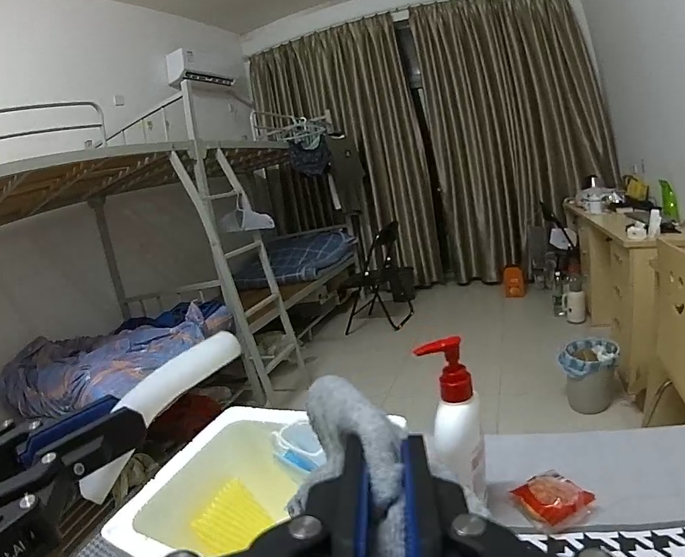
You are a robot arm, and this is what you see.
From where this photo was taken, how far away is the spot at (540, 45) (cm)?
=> about 295.5 centimetres
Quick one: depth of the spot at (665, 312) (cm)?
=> about 94.1 centimetres
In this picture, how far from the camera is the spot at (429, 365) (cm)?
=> about 233.6 centimetres
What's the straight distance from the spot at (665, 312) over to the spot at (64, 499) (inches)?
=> about 52.8 inches
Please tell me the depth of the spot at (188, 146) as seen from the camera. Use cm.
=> about 192.7 centimetres
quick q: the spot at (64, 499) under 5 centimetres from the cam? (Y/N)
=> N
